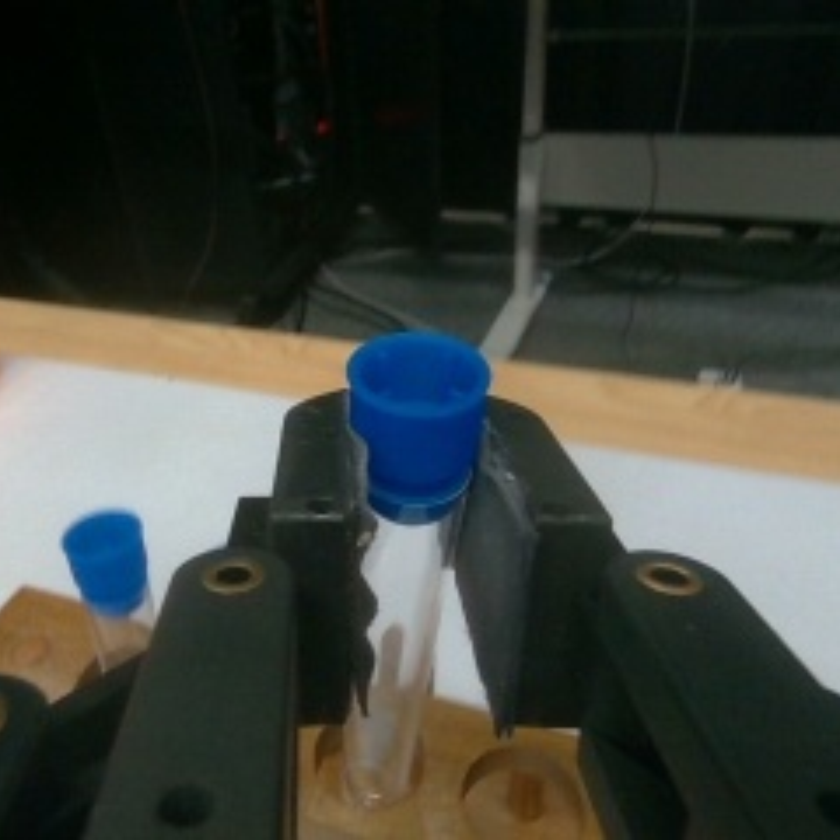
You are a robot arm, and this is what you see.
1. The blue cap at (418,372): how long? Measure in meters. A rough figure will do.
0.02 m
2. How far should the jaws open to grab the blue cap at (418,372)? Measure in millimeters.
13 mm
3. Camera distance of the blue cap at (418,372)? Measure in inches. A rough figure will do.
3 in
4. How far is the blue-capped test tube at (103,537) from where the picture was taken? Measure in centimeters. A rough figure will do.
16 cm
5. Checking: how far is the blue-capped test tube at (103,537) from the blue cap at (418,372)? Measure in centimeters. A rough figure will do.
10 cm
